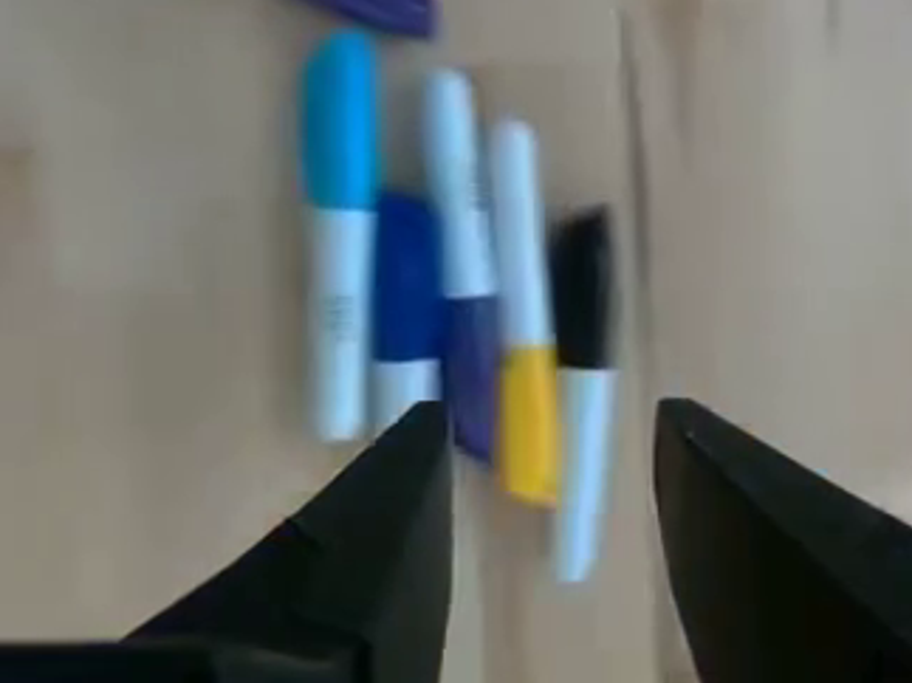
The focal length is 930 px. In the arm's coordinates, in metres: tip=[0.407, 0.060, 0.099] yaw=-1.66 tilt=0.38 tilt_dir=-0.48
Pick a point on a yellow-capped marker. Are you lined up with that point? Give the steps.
Yellow-capped marker: pixel (529, 450)
Where the gripper would land: (464, 379)
Error right in the image ≈ 0.014 m
Error up in the image ≈ -0.016 m
Image right, in the arm's axes = (cos(yaw), sin(yaw)) = (cos(-1.66), sin(-1.66)) = (-0.089, -0.996)
Image up, in the arm's axes = (-sin(yaw), cos(yaw)) = (0.996, -0.089)
Move = error right * image right + error up * image up = 0.014 * (-0.089, -0.996) + (-0.016) * (0.996, -0.089) = (-0.017, -0.013) m
New position = tip + move = (0.407, 0.060) + (-0.017, -0.013) = (0.390, 0.047) m
Distance to move = sqrt((-0.017)^2 + (-0.013)^2) = 0.021 m
Lined up (within 0.02 m)? 0.021 >= 0.02, so no
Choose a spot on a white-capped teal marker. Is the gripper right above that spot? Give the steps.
White-capped teal marker: pixel (340, 69)
Where the gripper would land: (464, 379)
Error right in the image ≈ -0.028 m
Error up in the image ≈ 0.067 m
Image right, in the arm's axes = (cos(yaw), sin(yaw)) = (cos(-1.66), sin(-1.66)) = (-0.089, -0.996)
Image up, in the arm's axes = (-sin(yaw), cos(yaw)) = (0.996, -0.089)
Move = error right * image right + error up * image up = -0.028 * (-0.089, -0.996) + 0.067 * (0.996, -0.089) = (0.069, 0.022) m
New position = tip + move = (0.407, 0.060) + (0.069, 0.022) = (0.476, 0.082) m
Distance to move = sqrt(0.069^2 + 0.022^2) = 0.072 m
Lined up (within 0.02 m)? 0.072 >= 0.02, so no
